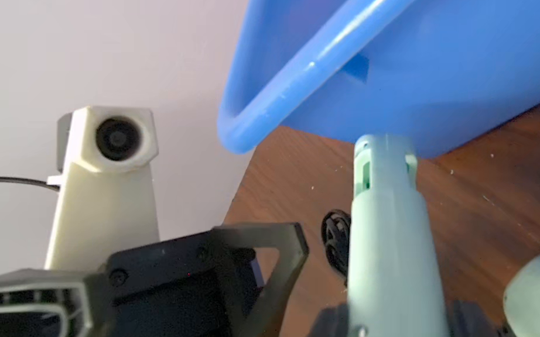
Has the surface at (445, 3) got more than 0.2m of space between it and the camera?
No
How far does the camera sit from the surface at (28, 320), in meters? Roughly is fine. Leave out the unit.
0.18
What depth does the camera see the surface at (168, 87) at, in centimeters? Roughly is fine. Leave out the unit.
58
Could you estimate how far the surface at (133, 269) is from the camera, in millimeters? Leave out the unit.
221
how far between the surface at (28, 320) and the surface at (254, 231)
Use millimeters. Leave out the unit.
86
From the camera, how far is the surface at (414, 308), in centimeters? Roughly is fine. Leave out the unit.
8
